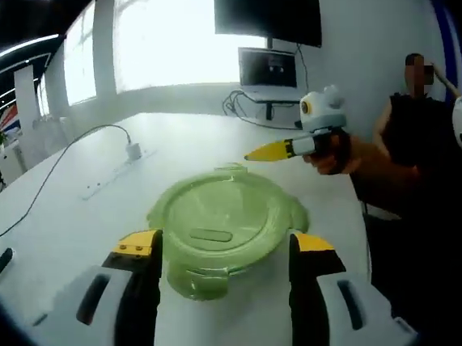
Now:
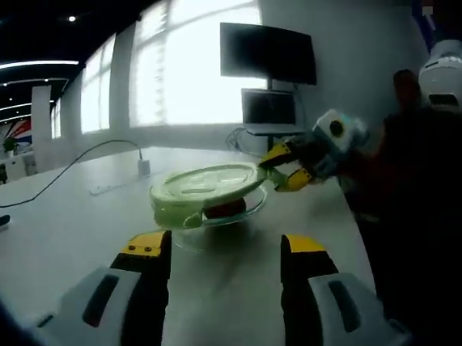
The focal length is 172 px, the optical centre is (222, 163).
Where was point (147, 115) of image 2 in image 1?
[135, 79]
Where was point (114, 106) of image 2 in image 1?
[99, 72]
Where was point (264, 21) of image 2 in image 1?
out of view
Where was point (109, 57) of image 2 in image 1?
[90, 23]
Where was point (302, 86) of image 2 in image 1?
[305, 48]
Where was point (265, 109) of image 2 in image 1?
[264, 70]
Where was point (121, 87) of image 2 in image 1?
[105, 52]
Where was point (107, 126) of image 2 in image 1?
[94, 94]
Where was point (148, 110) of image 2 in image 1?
[136, 74]
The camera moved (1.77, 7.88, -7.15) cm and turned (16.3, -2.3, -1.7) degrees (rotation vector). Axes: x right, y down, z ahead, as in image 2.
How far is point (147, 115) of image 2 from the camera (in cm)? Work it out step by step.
Same point in image 1: (135, 79)
Lens distortion: too large to triangulate
Depth by eye ~ 193.5 cm
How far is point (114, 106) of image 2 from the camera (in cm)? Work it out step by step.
Same point in image 1: (99, 72)
Lens distortion: too large to triangulate
Depth by eye ~ 225.6 cm
